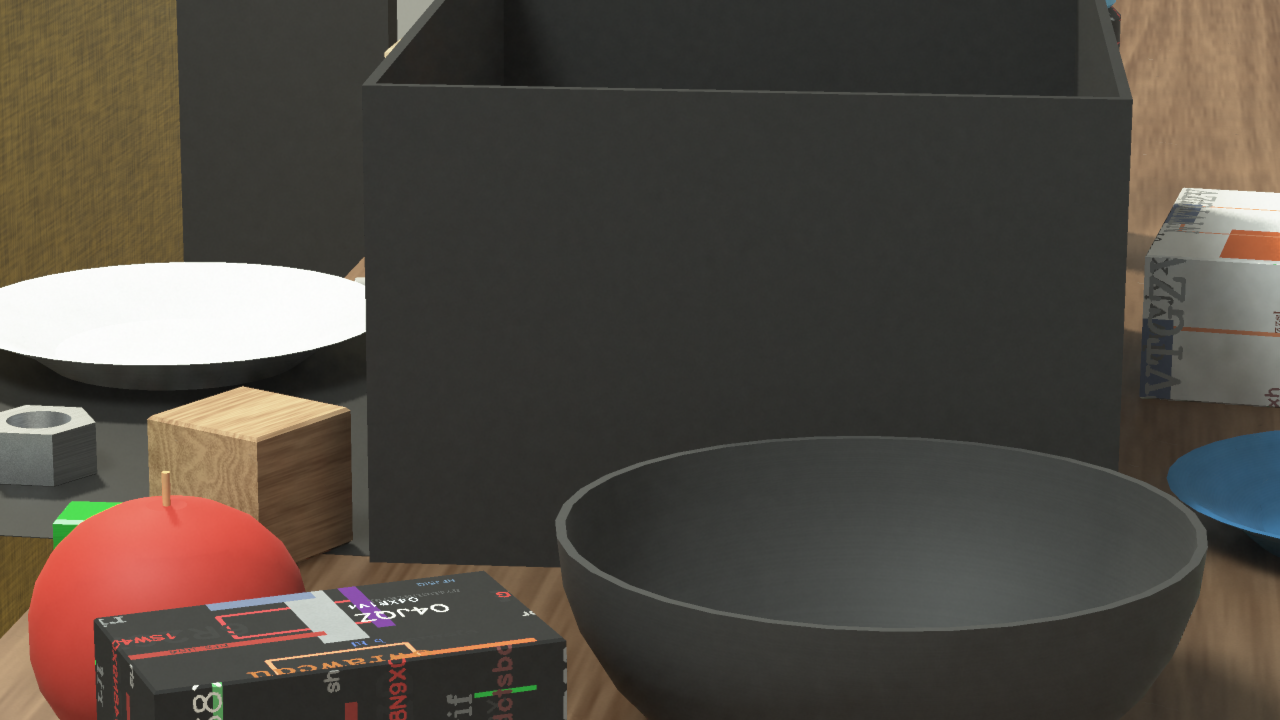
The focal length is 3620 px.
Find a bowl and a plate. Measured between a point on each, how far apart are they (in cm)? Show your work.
Bowl: at (879, 569), depth ≈ 116.3 cm
Plate: at (178, 322), depth ≈ 158.7 cm
Difference in the image plane ≈ 29.1 cm
Depth difference = 158.7 − 116.3 = 42.4 cm
Total distance = √(difference in the image plane² + depth difference²) = √(29.1² + 42.4²) = 51.4 cm
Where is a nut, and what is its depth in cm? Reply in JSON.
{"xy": [46, 445], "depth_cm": 135.5}
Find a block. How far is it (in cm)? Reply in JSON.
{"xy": [262, 463], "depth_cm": 124.5}
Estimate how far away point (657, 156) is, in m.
1.229
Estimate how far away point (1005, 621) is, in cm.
114.3
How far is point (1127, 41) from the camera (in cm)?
232.4
